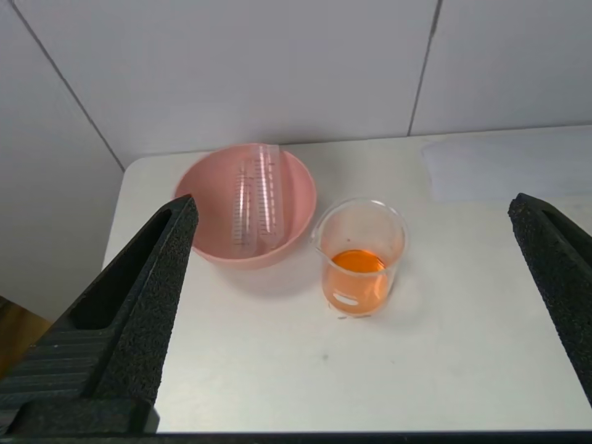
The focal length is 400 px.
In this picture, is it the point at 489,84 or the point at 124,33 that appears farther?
the point at 489,84

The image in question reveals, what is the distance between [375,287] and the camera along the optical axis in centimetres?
36.0

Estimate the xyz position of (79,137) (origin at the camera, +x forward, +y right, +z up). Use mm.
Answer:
(524, -275, 108)

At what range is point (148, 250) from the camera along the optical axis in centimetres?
9.9

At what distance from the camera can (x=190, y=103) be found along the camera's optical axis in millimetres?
487

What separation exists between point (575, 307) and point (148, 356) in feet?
0.316

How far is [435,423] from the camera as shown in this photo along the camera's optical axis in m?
0.357

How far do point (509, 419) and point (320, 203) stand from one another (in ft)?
0.983

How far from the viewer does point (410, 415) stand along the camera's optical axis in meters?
0.363

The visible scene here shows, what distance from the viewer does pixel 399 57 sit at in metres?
0.442

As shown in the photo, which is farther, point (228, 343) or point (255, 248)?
point (255, 248)

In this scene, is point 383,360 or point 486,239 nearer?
point 383,360

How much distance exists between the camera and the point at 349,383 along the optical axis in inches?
15.04

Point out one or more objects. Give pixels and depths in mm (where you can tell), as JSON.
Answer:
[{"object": "beaker", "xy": [358, 258]}, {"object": "pink bowl", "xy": [204, 185], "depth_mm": 459}]

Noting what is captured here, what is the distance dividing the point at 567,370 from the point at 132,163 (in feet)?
1.853

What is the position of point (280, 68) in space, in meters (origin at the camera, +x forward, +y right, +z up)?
(0.450, -0.017, 0.174)

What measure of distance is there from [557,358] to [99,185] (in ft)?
2.054

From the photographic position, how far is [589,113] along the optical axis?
518mm
